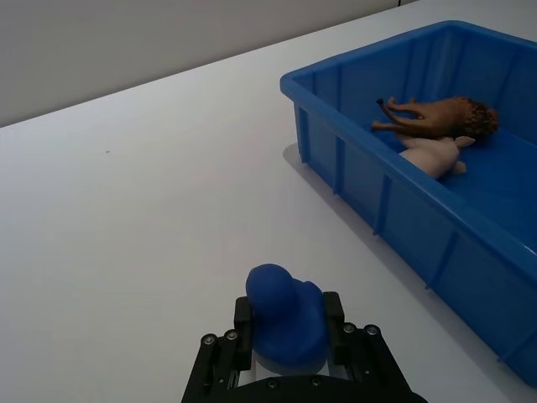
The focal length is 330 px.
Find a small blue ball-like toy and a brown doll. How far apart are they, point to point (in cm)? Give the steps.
Small blue ball-like toy: pixel (289, 323), depth ≈ 16.2 cm
Brown doll: pixel (456, 117), depth ≈ 24.3 cm
Difference in the image plane ≈ 17.6 cm
Depth difference = 24.3 - 16.2 = 8.1 cm
Total distance = √(difference in the image plane² + depth difference²) = √(17.6² + 8.1²) = 19.4 cm
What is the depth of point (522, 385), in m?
0.150
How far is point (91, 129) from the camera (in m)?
0.358
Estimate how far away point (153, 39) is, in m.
0.419
